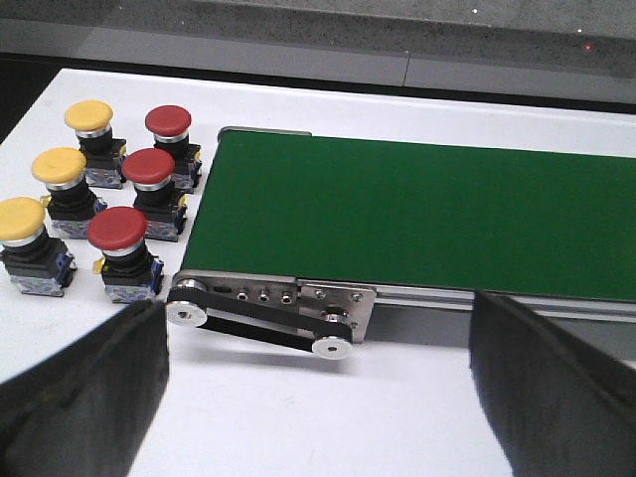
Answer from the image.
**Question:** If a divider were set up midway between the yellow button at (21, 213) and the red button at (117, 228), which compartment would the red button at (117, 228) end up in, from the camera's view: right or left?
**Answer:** right

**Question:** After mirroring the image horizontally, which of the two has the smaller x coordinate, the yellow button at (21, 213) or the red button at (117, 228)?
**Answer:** the red button

